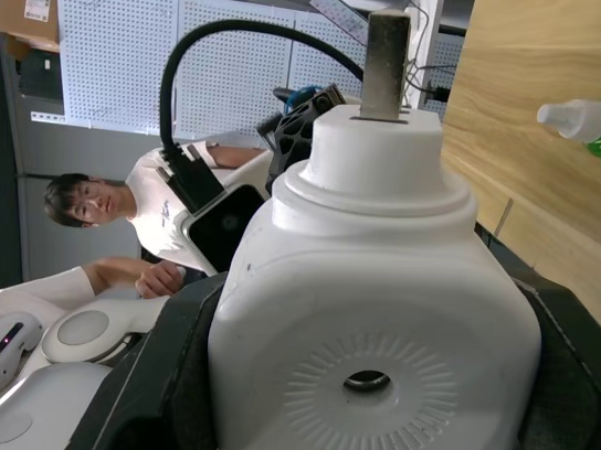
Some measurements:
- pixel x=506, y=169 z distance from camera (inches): 19.3
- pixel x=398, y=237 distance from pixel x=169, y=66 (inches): 6.8
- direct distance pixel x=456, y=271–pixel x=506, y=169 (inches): 19.1
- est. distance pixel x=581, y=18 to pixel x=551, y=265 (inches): 9.0
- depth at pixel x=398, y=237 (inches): 2.6
